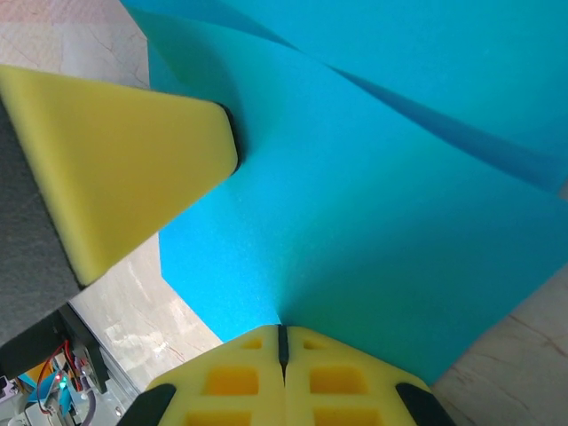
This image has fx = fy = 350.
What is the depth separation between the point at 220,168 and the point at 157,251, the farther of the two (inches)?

2.6 inches

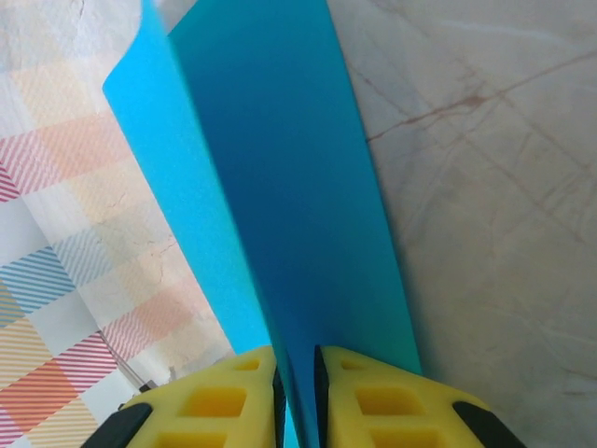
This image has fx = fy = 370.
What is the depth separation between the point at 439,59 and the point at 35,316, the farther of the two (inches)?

21.2 inches

